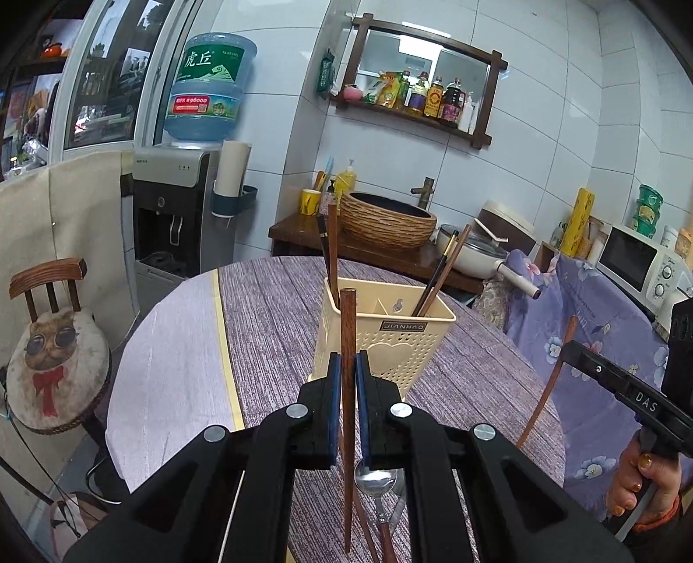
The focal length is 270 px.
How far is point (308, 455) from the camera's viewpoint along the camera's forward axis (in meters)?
0.060

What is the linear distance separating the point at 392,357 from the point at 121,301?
1.020 m

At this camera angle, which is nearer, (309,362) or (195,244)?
(309,362)

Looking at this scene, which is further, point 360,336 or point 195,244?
point 195,244

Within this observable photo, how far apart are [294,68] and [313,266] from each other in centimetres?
71.1

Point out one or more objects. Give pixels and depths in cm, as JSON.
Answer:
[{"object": "table", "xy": [269, 329], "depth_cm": 42.7}, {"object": "cream perforated plastic holder", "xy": [390, 342], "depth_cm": 27.4}]

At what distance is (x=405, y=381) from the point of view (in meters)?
0.323

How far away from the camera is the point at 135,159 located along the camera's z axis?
60.7cm

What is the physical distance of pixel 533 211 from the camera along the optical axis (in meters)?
1.143

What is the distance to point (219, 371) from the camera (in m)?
0.320

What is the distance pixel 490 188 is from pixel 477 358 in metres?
1.013

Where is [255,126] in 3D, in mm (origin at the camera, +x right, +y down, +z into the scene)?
(-328, -560, 810)

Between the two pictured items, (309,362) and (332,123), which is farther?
(332,123)

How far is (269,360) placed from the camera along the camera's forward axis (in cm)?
36.7

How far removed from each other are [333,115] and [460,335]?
1.123 meters

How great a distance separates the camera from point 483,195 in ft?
3.825

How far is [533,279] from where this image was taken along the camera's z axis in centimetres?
79.8

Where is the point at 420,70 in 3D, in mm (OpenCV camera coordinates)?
(348, -1008, 952)
